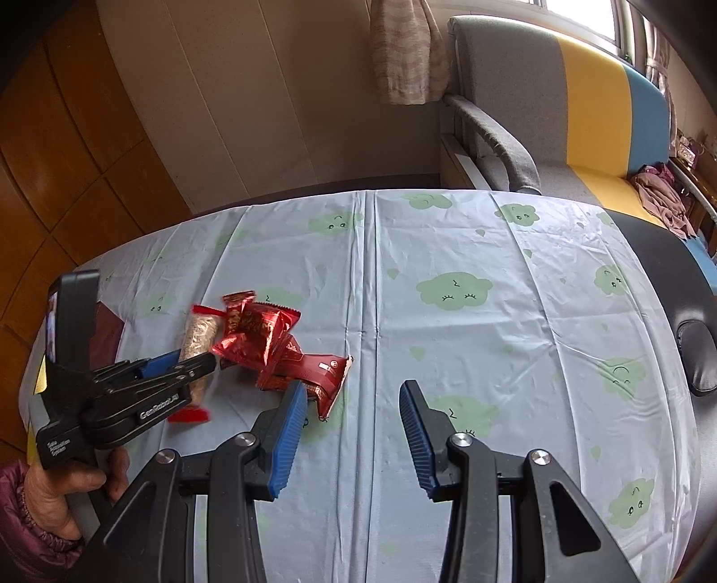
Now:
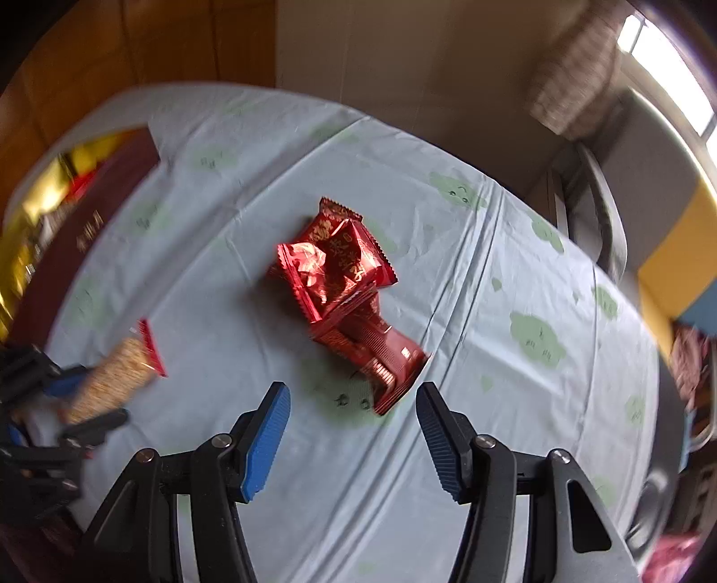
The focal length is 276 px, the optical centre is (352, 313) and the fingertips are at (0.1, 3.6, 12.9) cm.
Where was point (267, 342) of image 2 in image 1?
[239, 408]
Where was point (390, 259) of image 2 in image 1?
[294, 308]
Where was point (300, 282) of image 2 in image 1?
[239, 357]
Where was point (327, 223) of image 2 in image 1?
[234, 311]
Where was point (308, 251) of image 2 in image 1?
[232, 338]
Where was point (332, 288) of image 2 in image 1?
[259, 350]
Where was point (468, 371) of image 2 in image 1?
[395, 352]
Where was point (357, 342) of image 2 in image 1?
[285, 376]
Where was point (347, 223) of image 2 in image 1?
[245, 303]
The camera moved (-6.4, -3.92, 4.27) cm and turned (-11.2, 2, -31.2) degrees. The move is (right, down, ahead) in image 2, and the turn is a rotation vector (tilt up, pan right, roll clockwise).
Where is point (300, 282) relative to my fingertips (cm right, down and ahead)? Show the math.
Match in image 1: (239, 357)
Lens distortion: too large to triangulate
Depth ≈ 15.9 cm
Right of the camera = (x − centre x) × depth ÷ focal length = (300 − 352) × 15.9 ÷ 276 = -3.0 cm
Down from the camera = (y − centre y) × depth ÷ focal length = (282 − 313) × 15.9 ÷ 276 = -1.8 cm
From the fingertips = (right, down, depth) − fingertips = (-3.0, -1.8, 15.9) − (0.1, 3.6, 12.9) = (-3.1, -5.4, 3.0) cm
If I closed now, would that point be between the fingertips? no
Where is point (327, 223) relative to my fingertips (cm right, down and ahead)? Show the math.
Match in image 1: (234, 311)
Lens distortion: too large to triangulate
Depth ≈ 18.7 cm
Right of the camera ≈ -1.8 cm
Down from the camera ≈ -6.3 cm
From the fingertips = (right, down, depth) − fingertips = (-1.8, -6.3, 18.7) − (0.1, 3.6, 12.9) = (-1.9, -9.9, 5.8) cm
If I closed now, would that point be between the fingertips? no
